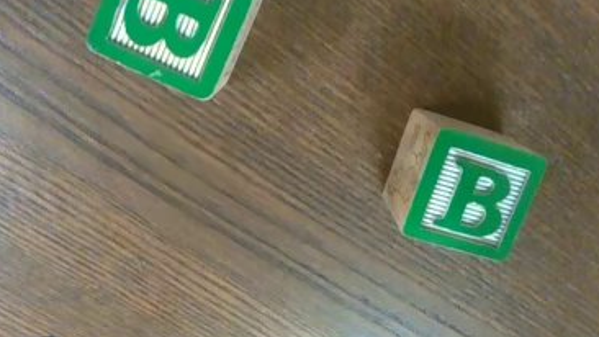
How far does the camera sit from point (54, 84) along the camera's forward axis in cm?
15.4

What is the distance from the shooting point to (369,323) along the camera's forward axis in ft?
0.574

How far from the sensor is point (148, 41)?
122 millimetres

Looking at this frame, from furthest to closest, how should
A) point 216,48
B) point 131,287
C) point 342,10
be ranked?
point 131,287 → point 342,10 → point 216,48

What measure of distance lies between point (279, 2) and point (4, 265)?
4.55 inches

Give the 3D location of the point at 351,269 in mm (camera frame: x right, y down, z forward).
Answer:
(17, 32, 170)

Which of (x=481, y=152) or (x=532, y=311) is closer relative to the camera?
(x=481, y=152)

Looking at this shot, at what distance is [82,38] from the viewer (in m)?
0.151

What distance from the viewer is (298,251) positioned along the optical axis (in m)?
0.168

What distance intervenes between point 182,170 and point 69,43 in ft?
0.153

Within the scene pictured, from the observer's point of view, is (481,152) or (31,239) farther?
(31,239)

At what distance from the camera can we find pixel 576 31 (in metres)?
0.151

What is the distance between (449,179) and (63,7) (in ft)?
0.371

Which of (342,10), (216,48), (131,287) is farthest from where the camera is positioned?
(131,287)

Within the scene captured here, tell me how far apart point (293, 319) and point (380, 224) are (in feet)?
0.141

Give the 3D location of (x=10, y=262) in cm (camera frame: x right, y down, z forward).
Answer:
(-8.8, 2.9, 16.8)

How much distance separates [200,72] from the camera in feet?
0.408

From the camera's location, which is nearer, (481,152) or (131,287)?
(481,152)

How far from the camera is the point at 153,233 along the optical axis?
166 mm

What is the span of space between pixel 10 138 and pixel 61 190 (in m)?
0.020

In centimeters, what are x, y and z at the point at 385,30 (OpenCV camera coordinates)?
(2.5, -3.9, 15.1)

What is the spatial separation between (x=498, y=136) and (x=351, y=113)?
1.67 inches

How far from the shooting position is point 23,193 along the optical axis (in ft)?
0.533
